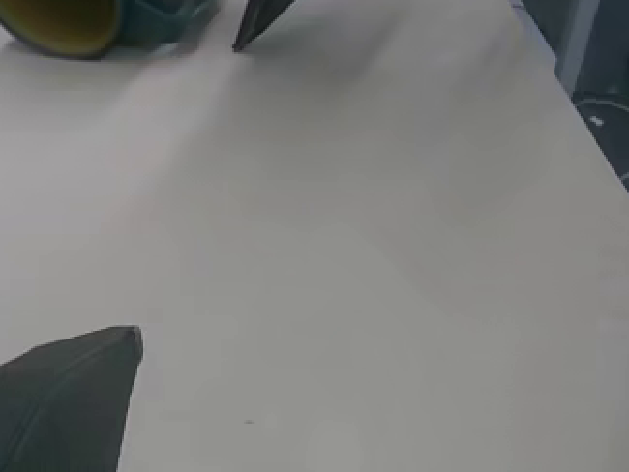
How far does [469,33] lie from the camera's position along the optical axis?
420 mm

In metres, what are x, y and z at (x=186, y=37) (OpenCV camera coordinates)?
(-0.068, -0.106, 0.426)

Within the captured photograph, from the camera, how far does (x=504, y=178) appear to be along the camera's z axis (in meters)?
0.33

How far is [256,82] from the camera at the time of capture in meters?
0.39

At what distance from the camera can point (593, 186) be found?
0.33 meters

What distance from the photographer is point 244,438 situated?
0.23 m

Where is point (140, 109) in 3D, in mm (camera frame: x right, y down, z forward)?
(-84, -61, 380)

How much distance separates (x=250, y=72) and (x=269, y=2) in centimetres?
3.8

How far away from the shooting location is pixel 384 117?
36.7 cm

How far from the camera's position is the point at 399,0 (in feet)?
1.46

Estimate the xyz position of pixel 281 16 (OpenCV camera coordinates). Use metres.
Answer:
(-0.018, -0.121, 0.437)

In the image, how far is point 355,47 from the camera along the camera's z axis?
16.21 inches

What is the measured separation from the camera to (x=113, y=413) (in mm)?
90
